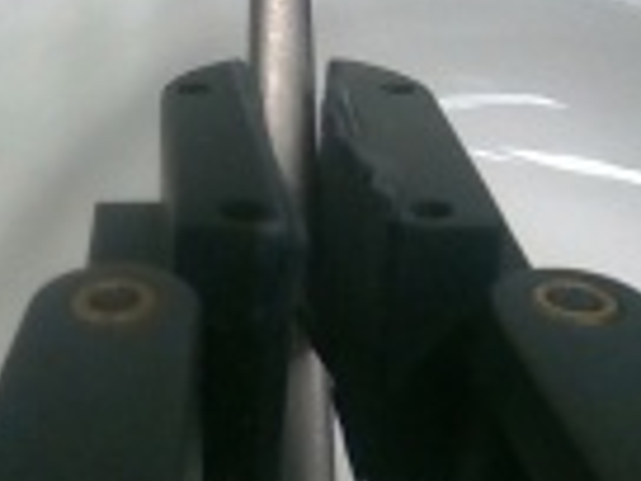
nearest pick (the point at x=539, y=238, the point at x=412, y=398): the point at x=412, y=398
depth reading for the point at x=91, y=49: 12 cm
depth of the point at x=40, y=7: 12 cm
